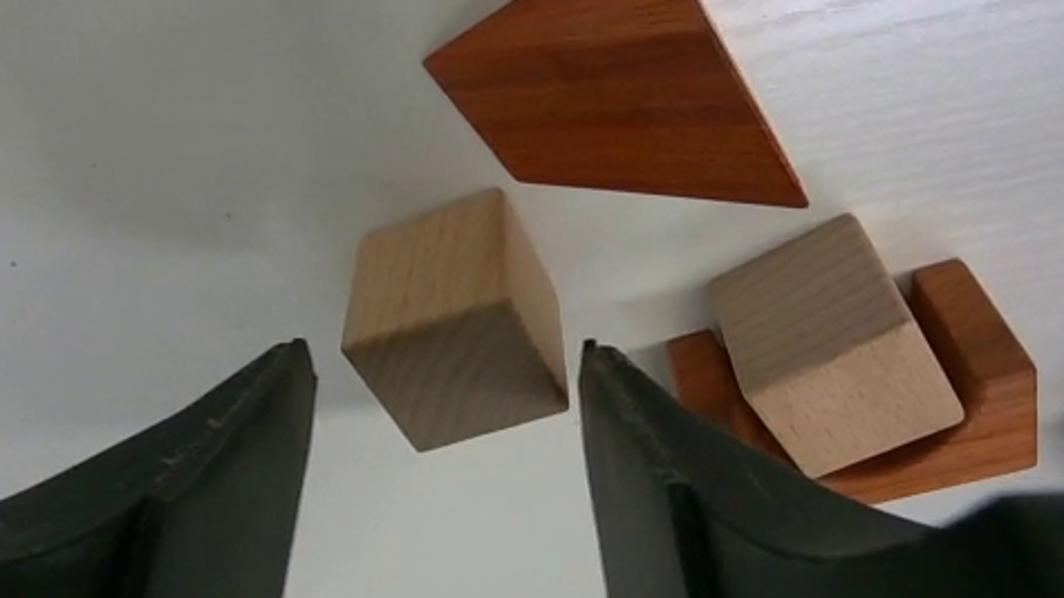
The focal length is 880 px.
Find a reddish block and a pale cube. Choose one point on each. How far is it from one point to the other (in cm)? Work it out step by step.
Reddish block: at (984, 395), depth ≈ 15.0 cm
Pale cube: at (455, 314), depth ≈ 13.7 cm
Difference across the image ≈ 9.2 cm
Depth difference = 15.0 − 13.7 = 1.3 cm
Total distance = √(difference across the image² + depth difference²) = √(9.2² + 1.3²) = 9.3 cm
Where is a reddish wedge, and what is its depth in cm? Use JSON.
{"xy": [619, 81], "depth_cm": 11.4}
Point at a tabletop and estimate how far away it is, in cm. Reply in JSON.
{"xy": [25, 48], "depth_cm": 14.1}
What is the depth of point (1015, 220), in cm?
16.3
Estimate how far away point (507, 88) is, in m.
0.13
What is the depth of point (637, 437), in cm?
9.8
